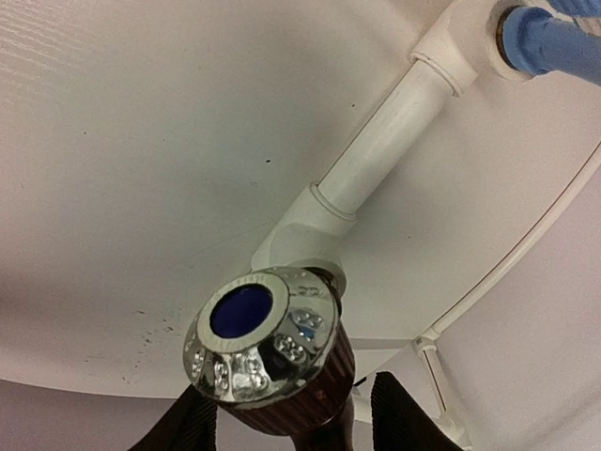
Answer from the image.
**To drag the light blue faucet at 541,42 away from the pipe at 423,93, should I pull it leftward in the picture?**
no

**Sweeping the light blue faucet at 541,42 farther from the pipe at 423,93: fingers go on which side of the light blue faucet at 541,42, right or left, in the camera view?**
left

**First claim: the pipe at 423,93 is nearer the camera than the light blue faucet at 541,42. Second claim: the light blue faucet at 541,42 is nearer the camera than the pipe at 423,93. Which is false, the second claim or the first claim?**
the first claim

